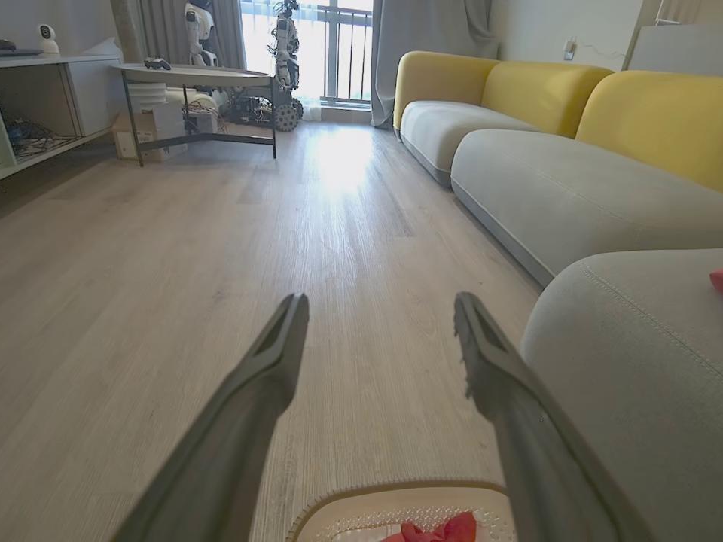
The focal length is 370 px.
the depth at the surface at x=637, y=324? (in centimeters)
Looks like 45.6 cm.
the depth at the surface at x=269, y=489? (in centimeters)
Looks like 57.8 cm.
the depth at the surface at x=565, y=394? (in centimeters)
Looks like 56.2 cm.
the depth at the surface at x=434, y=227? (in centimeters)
Looks like 149.2 cm.
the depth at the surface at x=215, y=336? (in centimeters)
Looks like 87.8 cm.
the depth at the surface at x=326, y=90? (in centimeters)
Looks like 370.3 cm.
